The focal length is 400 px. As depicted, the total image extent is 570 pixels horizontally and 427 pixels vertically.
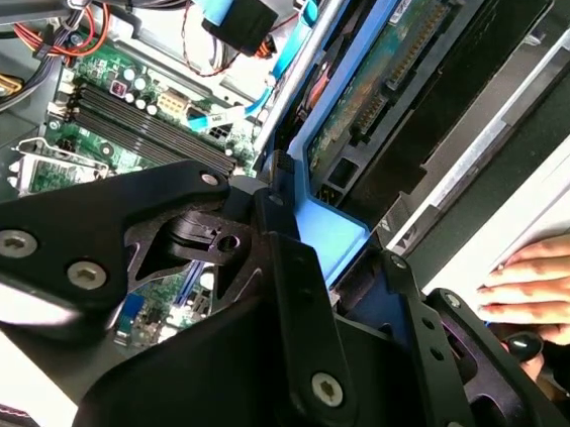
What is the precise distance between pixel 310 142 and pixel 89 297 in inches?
4.53

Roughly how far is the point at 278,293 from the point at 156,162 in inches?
11.03

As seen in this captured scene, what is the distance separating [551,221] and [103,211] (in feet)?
1.340

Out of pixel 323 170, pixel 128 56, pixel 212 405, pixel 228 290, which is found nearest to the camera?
pixel 212 405

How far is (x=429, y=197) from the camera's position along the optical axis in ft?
0.586

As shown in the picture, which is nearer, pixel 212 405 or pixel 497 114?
pixel 212 405

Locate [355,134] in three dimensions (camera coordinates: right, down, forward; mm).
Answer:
(23, -26, 132)

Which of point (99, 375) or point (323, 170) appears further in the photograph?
point (323, 170)

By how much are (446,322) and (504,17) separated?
8.7 cm

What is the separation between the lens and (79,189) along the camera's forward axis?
3.30 inches

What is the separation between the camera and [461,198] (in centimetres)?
17.1

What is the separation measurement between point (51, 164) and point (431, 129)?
32.3 centimetres

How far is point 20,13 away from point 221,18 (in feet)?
0.615

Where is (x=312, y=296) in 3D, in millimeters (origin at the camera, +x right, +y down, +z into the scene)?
(6, 17, 83)

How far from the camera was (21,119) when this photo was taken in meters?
0.333

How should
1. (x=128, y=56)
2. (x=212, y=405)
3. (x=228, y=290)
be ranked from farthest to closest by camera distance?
(x=128, y=56) → (x=228, y=290) → (x=212, y=405)

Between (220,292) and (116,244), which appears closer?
(116,244)

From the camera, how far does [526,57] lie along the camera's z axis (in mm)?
158

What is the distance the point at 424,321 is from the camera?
0.321ft

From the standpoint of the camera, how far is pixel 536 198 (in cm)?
36.0

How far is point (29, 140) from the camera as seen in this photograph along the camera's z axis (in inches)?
12.30

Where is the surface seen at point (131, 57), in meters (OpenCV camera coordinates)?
(-0.115, -0.118, 0.301)

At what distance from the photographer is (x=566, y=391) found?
0.567 m
